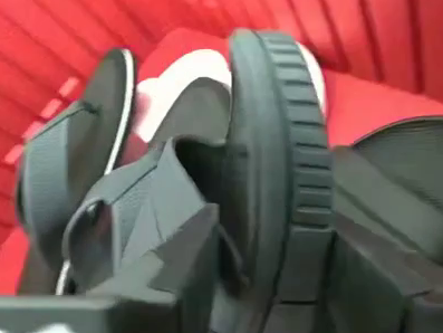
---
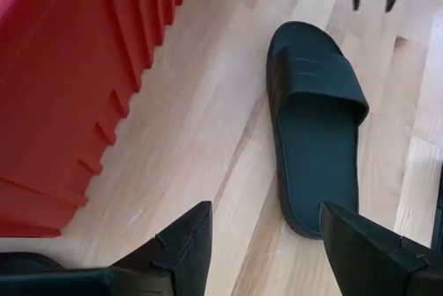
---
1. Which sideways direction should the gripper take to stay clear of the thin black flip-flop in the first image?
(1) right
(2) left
(1)
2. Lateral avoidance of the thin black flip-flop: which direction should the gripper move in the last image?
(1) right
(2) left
(2)
